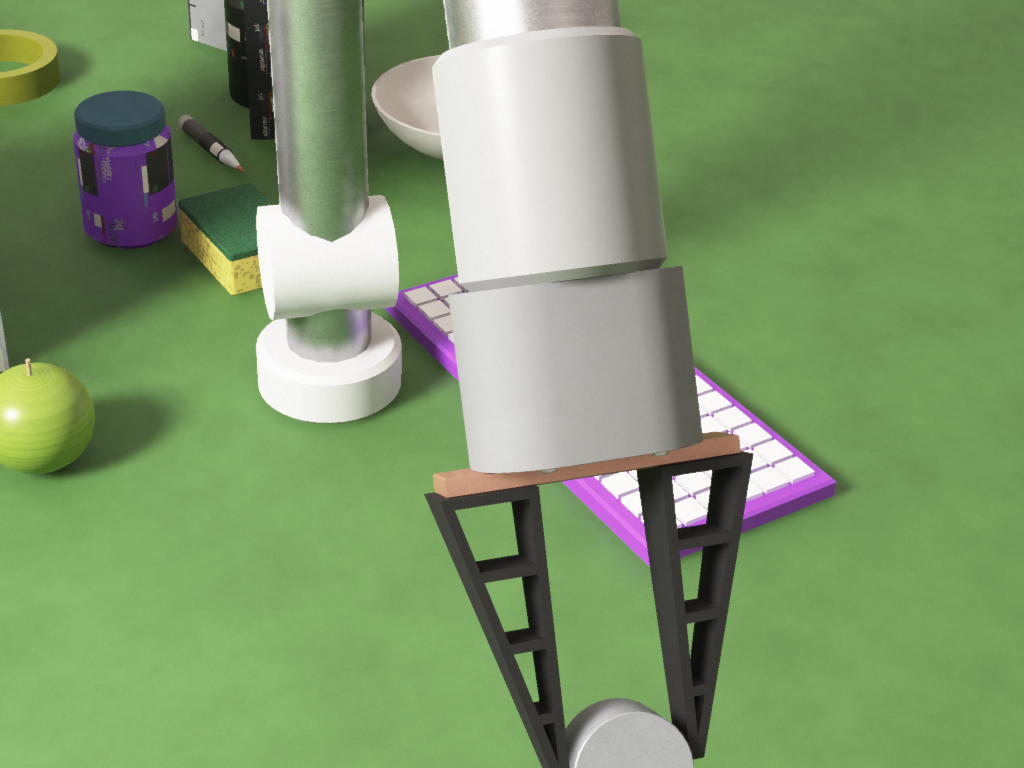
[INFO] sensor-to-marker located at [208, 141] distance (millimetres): 1290
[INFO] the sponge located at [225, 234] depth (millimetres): 1133
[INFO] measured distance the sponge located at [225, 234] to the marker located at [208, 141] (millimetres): 184
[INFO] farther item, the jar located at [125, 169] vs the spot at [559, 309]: jar located at [125, 169]
